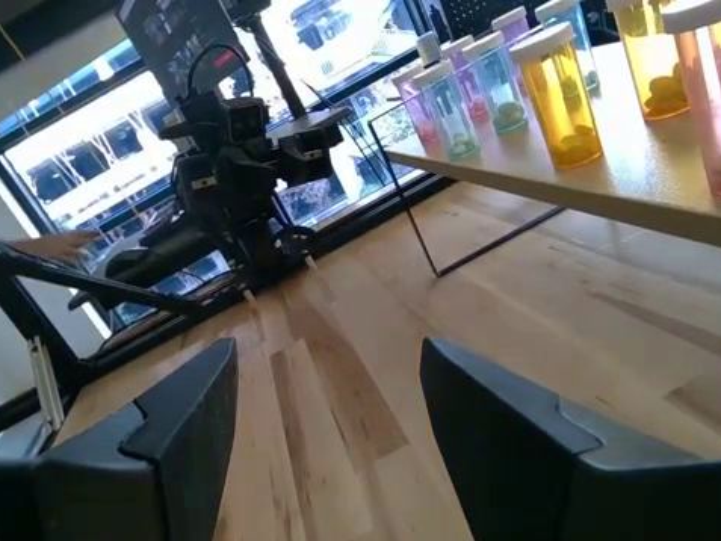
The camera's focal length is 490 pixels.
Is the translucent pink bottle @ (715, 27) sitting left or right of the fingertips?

right

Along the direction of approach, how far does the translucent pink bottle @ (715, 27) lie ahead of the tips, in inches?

2.4in

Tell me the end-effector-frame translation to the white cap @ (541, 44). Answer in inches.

3.9in to the right, then 2.9in up, then 5.5in forward

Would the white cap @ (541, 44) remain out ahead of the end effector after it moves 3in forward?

yes

